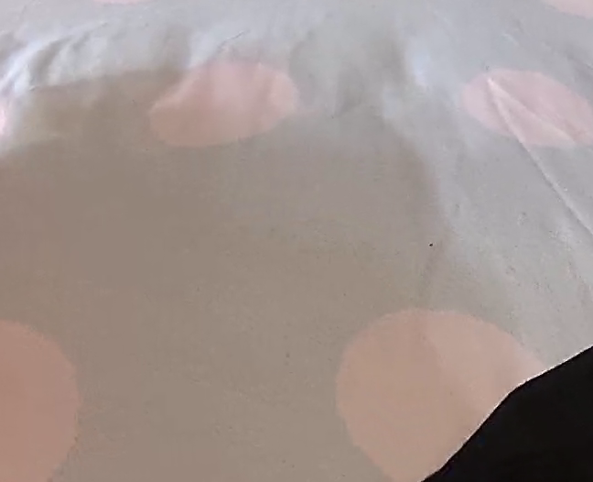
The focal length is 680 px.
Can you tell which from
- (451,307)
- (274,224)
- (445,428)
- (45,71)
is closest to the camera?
(445,428)

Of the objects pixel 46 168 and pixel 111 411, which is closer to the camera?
pixel 111 411

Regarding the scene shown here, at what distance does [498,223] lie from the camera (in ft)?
0.84

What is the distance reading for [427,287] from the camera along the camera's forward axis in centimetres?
23.2

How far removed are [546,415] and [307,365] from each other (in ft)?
0.24

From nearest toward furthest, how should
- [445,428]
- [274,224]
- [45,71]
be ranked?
[445,428], [274,224], [45,71]

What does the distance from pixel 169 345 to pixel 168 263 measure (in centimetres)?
3.7

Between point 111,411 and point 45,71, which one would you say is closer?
point 111,411

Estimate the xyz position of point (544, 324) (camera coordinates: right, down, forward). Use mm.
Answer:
(83, 27, 218)

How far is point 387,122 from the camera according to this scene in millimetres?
306

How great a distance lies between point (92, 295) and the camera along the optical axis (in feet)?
0.77

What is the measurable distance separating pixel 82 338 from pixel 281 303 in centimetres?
6.8

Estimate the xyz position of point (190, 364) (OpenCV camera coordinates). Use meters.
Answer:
(-0.034, 0.037, 0.210)

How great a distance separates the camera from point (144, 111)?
0.32 meters

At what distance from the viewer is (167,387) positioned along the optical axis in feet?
0.67

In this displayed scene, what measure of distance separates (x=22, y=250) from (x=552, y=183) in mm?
216

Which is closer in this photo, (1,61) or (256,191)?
(256,191)

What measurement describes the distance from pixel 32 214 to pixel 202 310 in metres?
0.10

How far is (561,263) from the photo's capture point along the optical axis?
0.24 m

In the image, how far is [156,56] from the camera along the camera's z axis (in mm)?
357

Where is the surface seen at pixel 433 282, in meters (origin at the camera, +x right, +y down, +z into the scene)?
(0.047, 0.014, 0.233)

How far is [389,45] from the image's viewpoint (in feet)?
1.19

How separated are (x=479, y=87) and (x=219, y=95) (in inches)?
5.02
